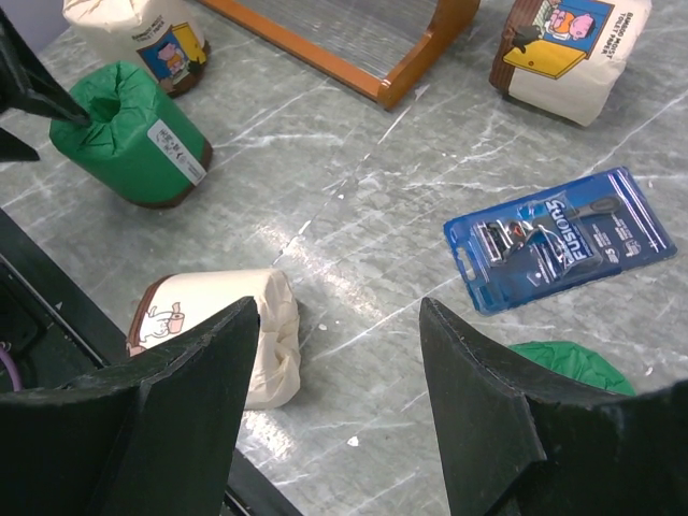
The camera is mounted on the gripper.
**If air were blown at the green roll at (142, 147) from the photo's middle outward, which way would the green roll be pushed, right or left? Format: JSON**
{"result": "left"}

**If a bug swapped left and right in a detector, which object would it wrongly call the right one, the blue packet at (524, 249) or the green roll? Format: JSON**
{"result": "the green roll"}

